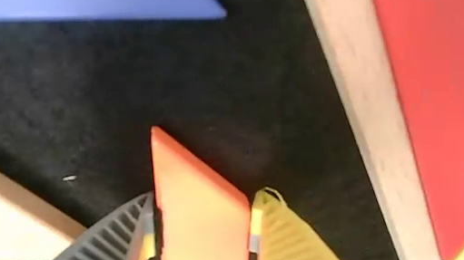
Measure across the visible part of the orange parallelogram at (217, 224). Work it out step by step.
Actual size ≈ 2.4 cm
Edge pixels: (161, 229), (250, 222)
Size in the image = √((250 - 161)² + (229 - 222)²) = 89 px
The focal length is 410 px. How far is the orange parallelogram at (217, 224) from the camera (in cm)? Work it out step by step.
Depth = focal length × actual size / size in the image = 410 × 2.4 / 89 = 11.1 cm
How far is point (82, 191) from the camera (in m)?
0.11
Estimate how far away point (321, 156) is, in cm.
10.9
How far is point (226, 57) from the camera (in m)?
0.09
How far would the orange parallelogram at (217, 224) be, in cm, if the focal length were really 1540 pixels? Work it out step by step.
Depth = focal length × actual size / size in the image = 1540 × 2.4 / 89 = 41.5 cm
